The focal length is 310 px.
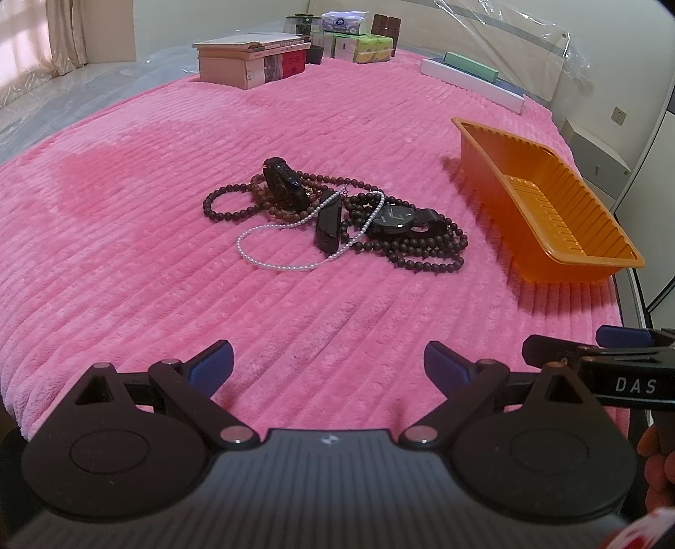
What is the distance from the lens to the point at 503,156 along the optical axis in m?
0.40

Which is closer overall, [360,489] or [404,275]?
[360,489]

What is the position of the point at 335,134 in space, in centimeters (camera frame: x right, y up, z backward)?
(0.9, 19.4, -43.0)

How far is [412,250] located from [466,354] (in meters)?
0.11

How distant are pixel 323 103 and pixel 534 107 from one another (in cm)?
97.5

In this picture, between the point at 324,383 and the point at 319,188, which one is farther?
the point at 319,188

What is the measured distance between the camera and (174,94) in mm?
533

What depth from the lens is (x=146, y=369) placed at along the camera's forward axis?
17.1 cm

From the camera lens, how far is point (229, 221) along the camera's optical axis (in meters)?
0.28

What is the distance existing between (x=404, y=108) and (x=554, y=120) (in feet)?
4.62

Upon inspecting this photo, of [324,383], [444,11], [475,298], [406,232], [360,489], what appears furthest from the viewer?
[444,11]

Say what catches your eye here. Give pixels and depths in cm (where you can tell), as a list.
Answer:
- white pearl necklace [270,237]
- pink ribbed blanket [127,254]: 23.7 cm
- empty orange plastic tray [549,203]: 39.7 cm
- black round-faced watch [395,220]: 27.8 cm

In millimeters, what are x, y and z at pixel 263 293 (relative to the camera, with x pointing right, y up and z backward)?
(-49, -19, -231)

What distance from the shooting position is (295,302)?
0.23 m

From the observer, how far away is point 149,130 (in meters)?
0.41

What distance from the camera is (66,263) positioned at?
0.21 meters

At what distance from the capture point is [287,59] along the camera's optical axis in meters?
0.62

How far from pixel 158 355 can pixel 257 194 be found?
0.588ft
